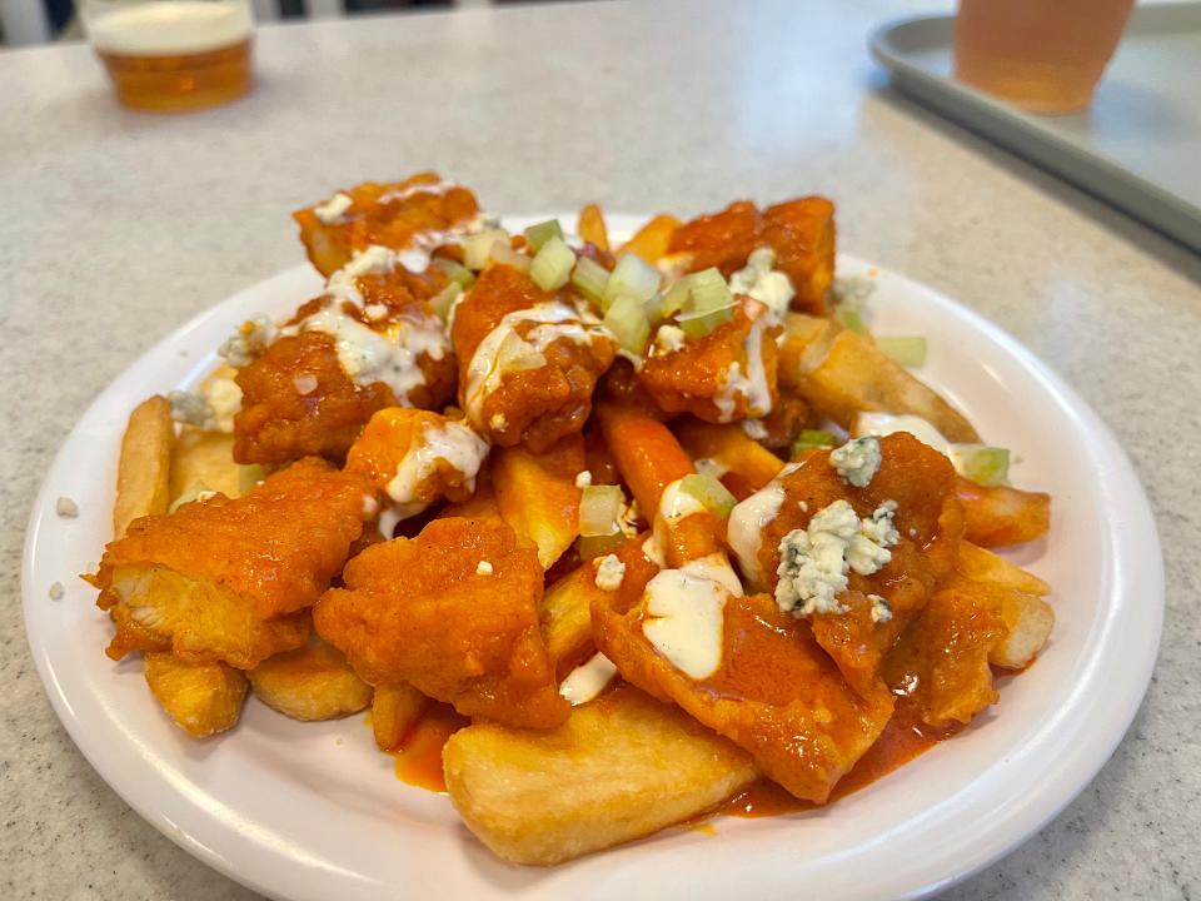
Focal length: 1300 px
which one closer to camera, the fried chicken chunk @ (757, 690) or the buffalo chicken fries @ (574, 519)?
[a] the buffalo chicken fries
[b] the fried chicken chunk
[b]
For my depth test, please say which of pixel (823, 708) and pixel (277, 441) is the farther object.
[a] pixel (277, 441)
[b] pixel (823, 708)
[a]
What depth would a depth sensor at the camera report for the thick cut fry @ (588, 777)?
[a] 15.6 inches
[b] 5.4 inches
[c] 9.1 inches
[d] 3.1 inches
[c]
Looking at this photo, what's the depth of the blue cheese crumble @ (832, 557)?
[a] 6.5 inches
[b] 14.8 inches
[c] 9.8 inches
[c]
Need depth of pixel (906, 463) from the camera.
[a] 15.4 inches
[b] 10.5 inches
[b]
Can you measure the blue cheese crumble @ (832, 557) to the fried chicken chunk @ (757, 690)?
[a] 1.2 inches
[b] 0.7 inches
[c] 1.8 inches
[d] 0.4 inches
[a]
I'd like the distance from the camera to pixel (795, 716).
[a] 6.7 inches
[b] 13.2 inches
[c] 9.4 inches
[c]
